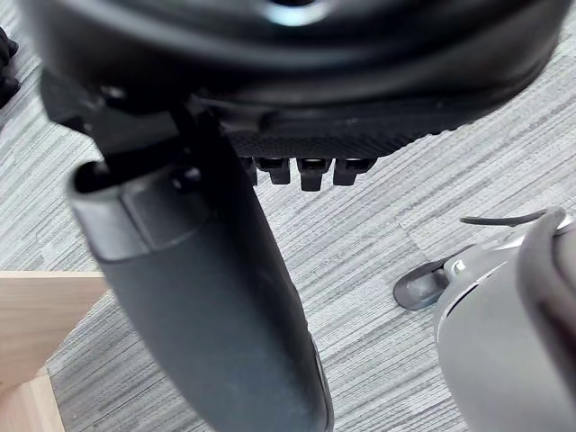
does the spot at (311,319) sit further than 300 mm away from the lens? Yes
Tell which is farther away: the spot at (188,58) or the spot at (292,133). The spot at (292,133)
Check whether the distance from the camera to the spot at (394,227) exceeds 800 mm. No
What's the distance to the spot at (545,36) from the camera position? 48 mm
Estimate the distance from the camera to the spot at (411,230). 559 mm
